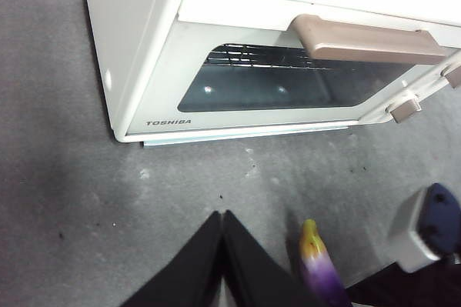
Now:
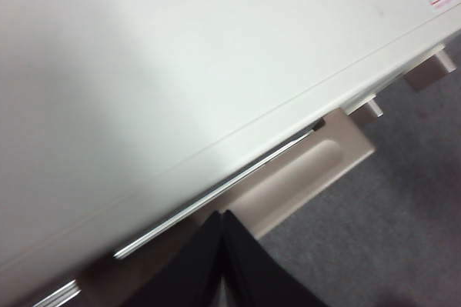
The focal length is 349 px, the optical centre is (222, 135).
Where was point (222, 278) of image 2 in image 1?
on the gripper
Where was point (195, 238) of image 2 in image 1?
on the gripper
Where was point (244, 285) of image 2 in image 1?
on the gripper
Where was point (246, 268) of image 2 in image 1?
on the gripper
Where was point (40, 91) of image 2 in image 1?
out of view
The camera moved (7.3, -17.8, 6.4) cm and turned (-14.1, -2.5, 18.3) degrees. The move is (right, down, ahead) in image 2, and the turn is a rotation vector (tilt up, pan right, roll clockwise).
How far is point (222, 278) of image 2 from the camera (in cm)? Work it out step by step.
Match in image 1: it moves with the camera, so can't triangulate
Estimated depth ≈ 11.1 cm
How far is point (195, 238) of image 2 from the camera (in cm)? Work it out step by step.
Match in image 1: it moves with the camera, so can't triangulate
Estimated depth ≈ 9.9 cm
